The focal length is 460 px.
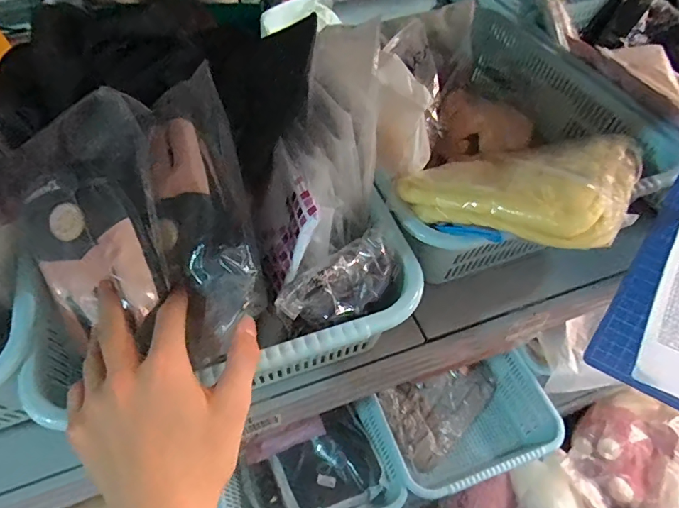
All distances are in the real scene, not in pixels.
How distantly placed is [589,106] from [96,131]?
0.523 m

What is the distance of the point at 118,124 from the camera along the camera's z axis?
0.378 m

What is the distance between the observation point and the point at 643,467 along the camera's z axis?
87.7 centimetres

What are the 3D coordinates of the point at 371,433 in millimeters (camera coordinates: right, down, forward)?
(60, 333, 848)

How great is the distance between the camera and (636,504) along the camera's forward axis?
84.0 centimetres

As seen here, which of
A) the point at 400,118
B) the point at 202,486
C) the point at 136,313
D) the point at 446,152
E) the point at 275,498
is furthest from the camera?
the point at 275,498

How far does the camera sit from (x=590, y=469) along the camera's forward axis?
0.869 meters

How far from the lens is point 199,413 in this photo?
0.935 feet

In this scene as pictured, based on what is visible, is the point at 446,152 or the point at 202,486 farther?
the point at 446,152

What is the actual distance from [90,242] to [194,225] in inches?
3.08

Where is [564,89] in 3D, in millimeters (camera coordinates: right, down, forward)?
(280, -205, 571)

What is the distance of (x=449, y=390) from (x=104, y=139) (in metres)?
0.773

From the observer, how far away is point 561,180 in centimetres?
37.5

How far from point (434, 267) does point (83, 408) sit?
344mm

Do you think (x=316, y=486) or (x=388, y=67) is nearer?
(x=388, y=67)

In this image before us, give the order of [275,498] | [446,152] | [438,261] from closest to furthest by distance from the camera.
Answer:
[438,261]
[446,152]
[275,498]

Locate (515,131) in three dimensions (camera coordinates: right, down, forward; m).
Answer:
(0.231, -0.160, 0.600)

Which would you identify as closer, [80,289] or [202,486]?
[202,486]

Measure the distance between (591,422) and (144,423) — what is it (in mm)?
920

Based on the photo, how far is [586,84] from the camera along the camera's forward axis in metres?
0.550

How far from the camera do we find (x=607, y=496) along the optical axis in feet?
2.824

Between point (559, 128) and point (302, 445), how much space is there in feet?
2.221

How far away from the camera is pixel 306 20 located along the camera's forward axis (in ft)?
1.691
